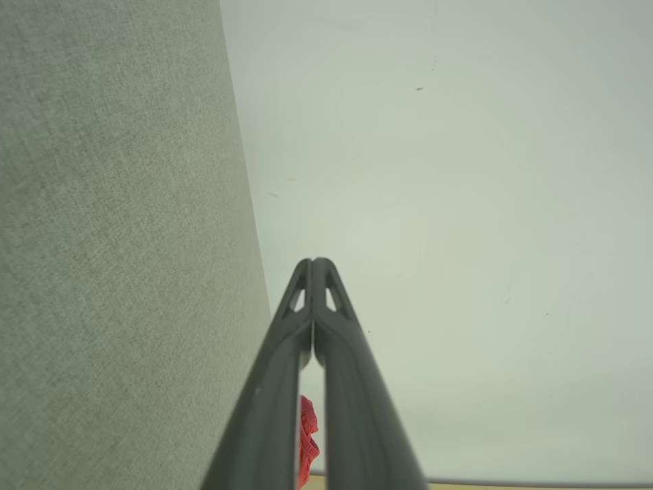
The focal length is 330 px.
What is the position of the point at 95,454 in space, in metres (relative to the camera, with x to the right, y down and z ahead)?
(-0.135, 0.123, 0.179)

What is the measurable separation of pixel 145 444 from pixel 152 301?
10.3 centimetres

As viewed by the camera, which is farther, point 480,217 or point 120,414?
point 480,217

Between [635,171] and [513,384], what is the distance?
45.4 cm

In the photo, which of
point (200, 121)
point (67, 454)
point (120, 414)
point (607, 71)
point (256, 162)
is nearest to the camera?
point (67, 454)

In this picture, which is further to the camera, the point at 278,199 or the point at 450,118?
the point at 278,199

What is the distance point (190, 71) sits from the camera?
308 millimetres

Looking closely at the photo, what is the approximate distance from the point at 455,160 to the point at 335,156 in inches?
7.21

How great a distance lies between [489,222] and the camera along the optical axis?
55.2cm

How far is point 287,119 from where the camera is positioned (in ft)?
1.84

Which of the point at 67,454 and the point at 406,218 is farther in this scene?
the point at 406,218

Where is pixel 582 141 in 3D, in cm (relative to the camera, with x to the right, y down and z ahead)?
(35.8, -14.5, 47.8)

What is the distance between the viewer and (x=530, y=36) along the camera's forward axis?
43.7cm

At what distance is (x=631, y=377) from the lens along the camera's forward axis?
0.66 m

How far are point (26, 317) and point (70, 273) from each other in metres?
0.03

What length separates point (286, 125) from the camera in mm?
564

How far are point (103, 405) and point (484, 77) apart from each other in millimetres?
556

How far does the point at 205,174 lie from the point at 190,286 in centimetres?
11.9

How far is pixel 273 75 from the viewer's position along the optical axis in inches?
21.04

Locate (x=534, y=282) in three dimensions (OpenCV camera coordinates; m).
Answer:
(0.362, 0.065, 0.590)

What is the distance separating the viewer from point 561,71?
17.53 inches

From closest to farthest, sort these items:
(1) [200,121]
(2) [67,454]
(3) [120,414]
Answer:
(2) [67,454]
(3) [120,414]
(1) [200,121]

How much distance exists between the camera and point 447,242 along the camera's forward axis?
57.5 cm
